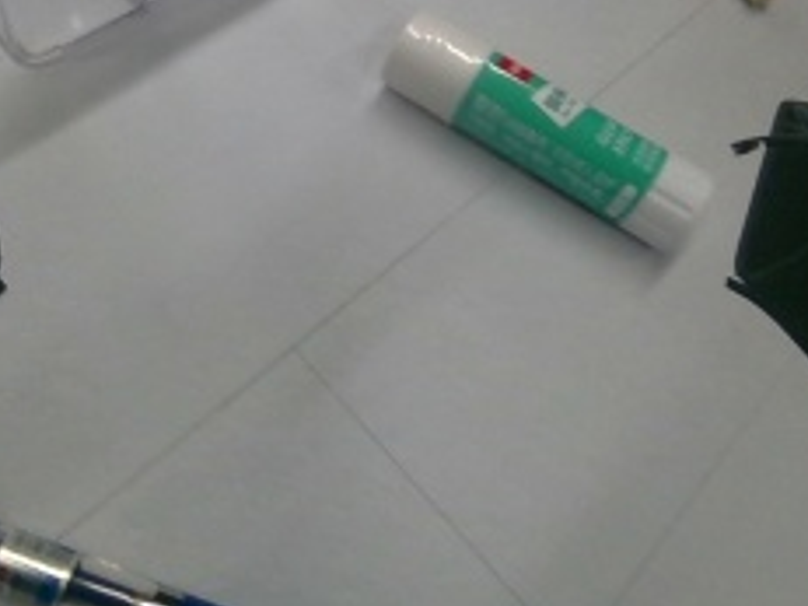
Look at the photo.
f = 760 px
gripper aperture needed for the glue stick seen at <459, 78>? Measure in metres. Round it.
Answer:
~0.02 m
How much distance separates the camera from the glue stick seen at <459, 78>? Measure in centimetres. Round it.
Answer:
~22 cm
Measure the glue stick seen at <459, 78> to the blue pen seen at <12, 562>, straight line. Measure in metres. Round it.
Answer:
~0.16 m
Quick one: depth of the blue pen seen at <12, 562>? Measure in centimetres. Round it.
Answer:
~15 cm
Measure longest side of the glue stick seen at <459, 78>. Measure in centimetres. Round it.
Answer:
~9 cm
